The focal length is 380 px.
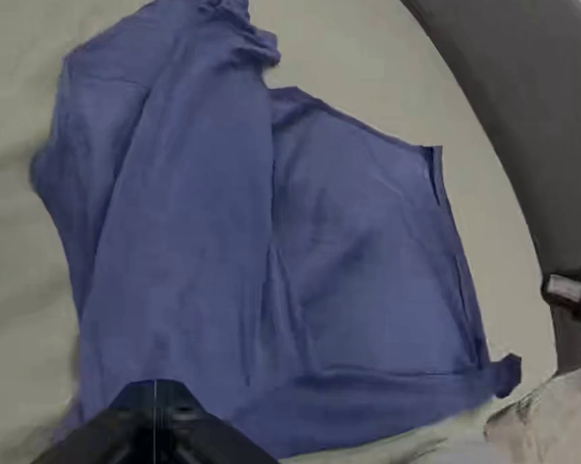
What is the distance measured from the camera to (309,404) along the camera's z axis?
0.919ft

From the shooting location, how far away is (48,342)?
17.2cm

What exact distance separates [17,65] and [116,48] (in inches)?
3.77

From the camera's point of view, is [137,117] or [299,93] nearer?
[137,117]

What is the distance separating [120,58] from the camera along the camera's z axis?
0.948ft

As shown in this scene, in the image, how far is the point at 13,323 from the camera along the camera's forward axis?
0.531 feet

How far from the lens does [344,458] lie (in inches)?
11.65

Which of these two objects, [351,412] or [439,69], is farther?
[439,69]

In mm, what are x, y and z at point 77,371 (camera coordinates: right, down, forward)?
(-110, 79, 176)

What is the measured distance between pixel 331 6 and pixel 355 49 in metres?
0.140

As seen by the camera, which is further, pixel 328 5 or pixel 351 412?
pixel 328 5

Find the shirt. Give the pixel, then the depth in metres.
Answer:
[240,219], 0.285 metres

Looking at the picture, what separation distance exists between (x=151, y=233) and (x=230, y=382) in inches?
4.29

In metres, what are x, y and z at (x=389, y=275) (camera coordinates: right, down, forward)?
(0.106, 0.045, 0.406)

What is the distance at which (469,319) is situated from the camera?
1.624 feet

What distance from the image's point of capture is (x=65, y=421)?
161 mm

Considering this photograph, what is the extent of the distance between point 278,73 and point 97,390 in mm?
396

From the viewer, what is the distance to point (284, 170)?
35.9 centimetres
